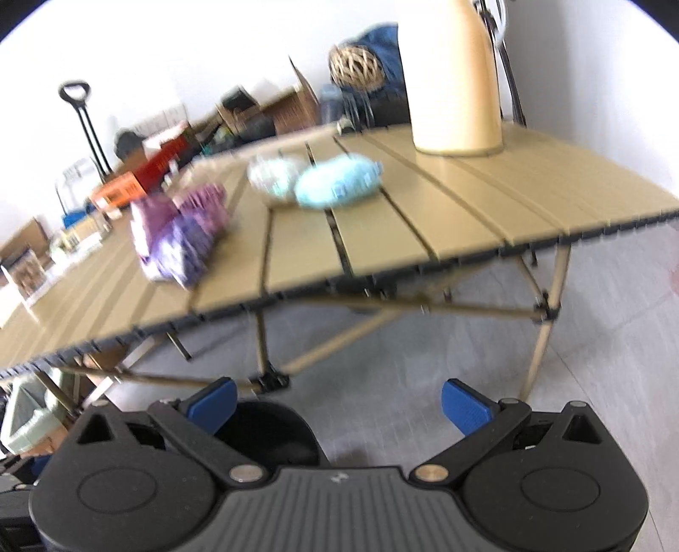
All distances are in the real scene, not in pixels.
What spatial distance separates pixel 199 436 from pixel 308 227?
23.2 cm

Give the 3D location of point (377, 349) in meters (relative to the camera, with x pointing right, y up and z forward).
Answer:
(0.093, -0.110, 0.808)

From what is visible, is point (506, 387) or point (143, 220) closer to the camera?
point (143, 220)

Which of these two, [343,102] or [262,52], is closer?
[343,102]

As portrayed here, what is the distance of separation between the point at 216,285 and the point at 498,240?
0.214m

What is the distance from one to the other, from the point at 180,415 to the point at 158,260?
0.713ft

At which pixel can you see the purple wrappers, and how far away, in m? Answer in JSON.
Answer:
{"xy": [178, 229], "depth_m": 0.226}

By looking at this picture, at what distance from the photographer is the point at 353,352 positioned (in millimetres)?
815

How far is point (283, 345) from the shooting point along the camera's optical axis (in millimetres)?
886

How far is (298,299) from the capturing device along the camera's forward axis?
0.684 ft

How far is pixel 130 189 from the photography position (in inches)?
25.49

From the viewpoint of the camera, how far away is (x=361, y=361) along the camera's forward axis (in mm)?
785

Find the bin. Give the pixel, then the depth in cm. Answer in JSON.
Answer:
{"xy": [272, 437], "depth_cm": 46.9}

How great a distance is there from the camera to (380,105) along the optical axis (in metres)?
0.605

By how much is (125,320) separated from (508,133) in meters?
0.646

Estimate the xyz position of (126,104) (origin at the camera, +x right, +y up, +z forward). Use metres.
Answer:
(-0.872, 0.818, 0.856)

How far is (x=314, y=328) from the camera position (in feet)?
3.015

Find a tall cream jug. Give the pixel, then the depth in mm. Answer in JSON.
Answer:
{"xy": [454, 77], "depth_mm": 312}

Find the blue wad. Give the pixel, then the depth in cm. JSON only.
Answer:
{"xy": [335, 181], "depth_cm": 28.0}

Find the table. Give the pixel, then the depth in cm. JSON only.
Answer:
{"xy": [467, 204], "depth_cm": 25.6}

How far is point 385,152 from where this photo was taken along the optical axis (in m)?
0.443
